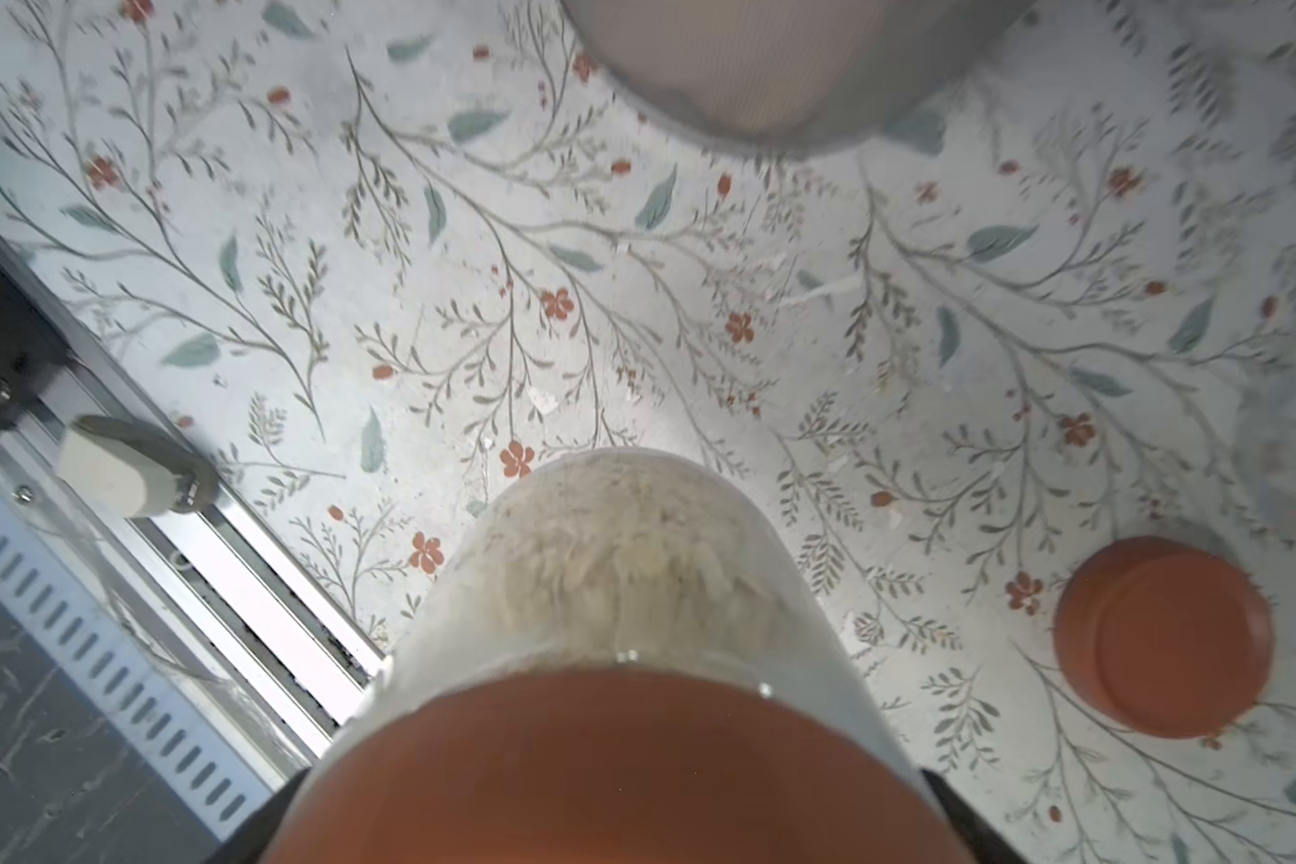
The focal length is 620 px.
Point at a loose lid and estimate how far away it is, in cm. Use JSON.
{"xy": [1161, 633], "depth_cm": 27.5}
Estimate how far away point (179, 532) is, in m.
0.317
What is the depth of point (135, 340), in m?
0.311
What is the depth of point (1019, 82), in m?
0.282
